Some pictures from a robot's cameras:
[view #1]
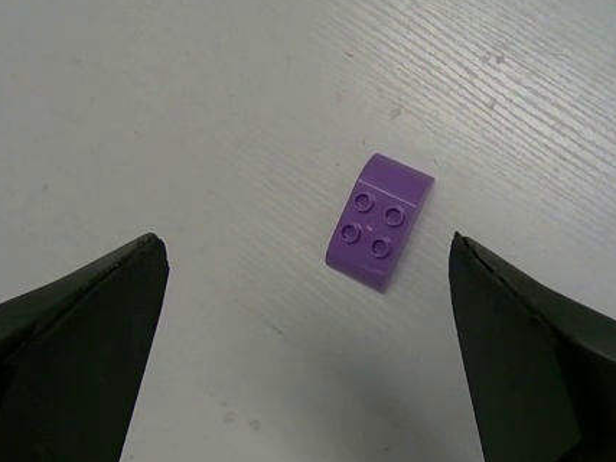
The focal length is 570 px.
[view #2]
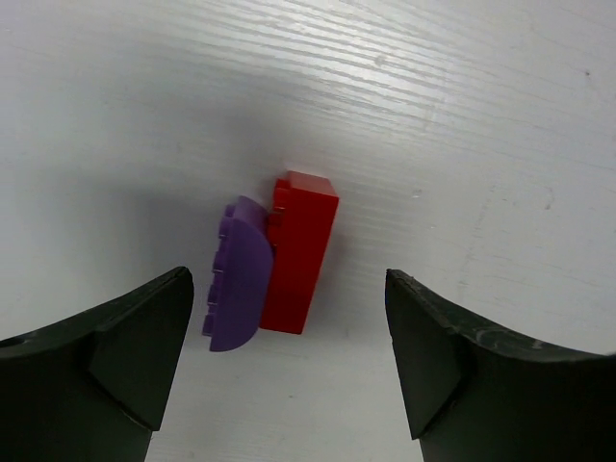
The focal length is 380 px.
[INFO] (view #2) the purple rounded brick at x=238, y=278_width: 0.9 inches
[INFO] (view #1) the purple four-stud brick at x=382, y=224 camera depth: 10.5 inches
